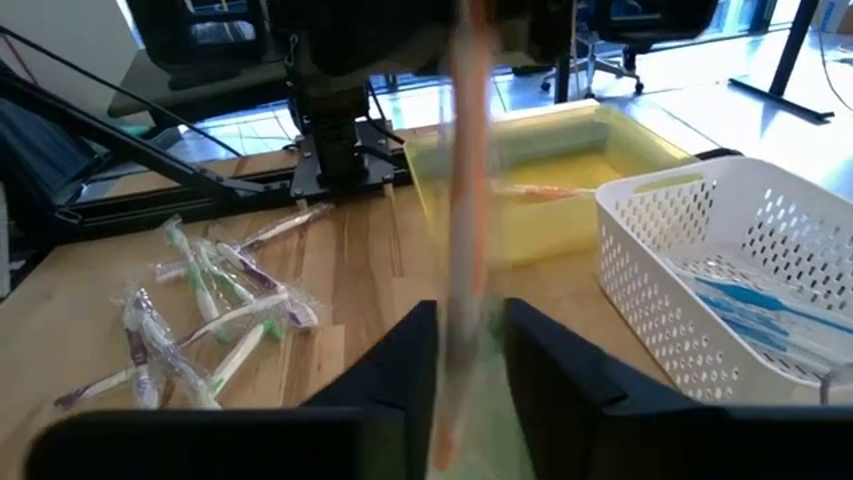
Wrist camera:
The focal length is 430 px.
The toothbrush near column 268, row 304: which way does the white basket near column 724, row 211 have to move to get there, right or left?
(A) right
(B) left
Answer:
B
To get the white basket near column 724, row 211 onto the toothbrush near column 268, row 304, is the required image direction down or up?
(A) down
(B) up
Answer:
A
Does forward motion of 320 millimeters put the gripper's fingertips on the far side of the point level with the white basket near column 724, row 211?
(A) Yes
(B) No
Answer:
A
